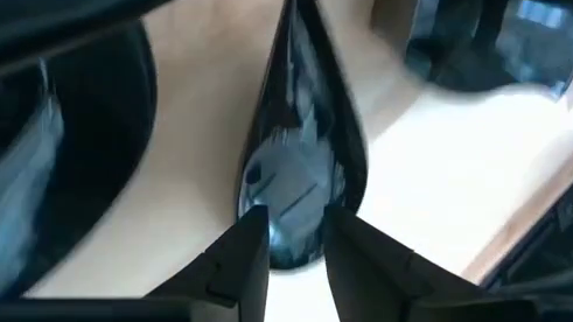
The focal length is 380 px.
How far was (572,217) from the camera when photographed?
0.244 m

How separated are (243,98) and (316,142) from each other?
0.088 feet

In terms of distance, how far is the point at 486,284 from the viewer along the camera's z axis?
0.230 metres

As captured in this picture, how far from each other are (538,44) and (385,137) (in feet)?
0.206

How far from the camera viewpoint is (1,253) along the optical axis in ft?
0.293

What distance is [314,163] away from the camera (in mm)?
122

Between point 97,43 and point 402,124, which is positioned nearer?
point 97,43

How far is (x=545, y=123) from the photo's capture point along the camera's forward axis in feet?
0.689

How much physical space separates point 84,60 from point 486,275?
0.234m

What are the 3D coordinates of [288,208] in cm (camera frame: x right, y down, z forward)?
(0.1, 1.5, 12.3)

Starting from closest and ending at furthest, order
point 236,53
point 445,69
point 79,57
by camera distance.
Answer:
1. point 79,57
2. point 236,53
3. point 445,69

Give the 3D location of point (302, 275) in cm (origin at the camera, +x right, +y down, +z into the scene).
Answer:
(0.6, 4.7, 15.5)

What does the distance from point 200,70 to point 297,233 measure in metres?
0.061

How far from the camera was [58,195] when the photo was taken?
94 millimetres

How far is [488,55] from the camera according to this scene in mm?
151

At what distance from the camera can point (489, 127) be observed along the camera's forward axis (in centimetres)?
18.6

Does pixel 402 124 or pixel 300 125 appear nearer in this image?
pixel 300 125

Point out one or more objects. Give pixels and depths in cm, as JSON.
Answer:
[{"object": "teardrop-shaped plate", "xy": [295, 167], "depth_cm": 11.9}]
